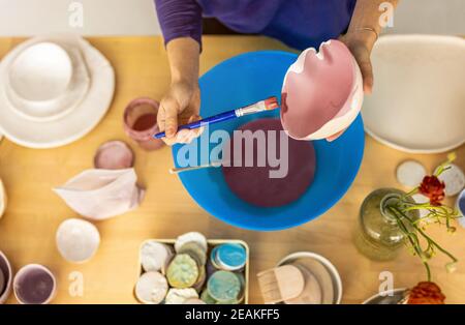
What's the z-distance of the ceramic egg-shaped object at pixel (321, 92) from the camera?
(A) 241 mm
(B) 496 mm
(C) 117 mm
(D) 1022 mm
D
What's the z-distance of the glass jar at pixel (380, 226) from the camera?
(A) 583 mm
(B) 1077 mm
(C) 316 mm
B
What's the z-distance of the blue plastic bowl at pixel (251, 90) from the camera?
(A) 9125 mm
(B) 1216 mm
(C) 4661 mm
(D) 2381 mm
B
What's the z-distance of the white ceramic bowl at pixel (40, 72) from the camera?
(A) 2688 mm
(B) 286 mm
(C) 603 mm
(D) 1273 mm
D
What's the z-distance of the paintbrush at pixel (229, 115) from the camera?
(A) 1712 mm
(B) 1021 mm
B
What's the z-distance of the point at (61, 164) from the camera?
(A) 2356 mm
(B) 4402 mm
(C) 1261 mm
C
